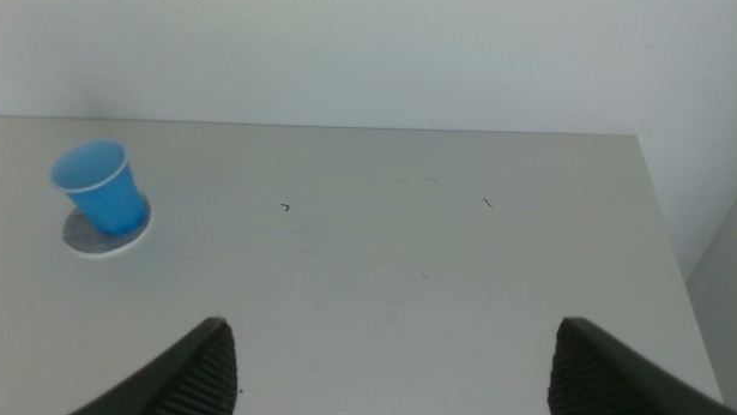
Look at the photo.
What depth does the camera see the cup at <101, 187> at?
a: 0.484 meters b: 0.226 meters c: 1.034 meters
a

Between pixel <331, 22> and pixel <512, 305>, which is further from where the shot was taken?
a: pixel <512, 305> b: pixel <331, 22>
b

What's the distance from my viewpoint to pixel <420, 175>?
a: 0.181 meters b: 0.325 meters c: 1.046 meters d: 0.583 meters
d

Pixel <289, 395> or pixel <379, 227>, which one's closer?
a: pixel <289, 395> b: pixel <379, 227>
a

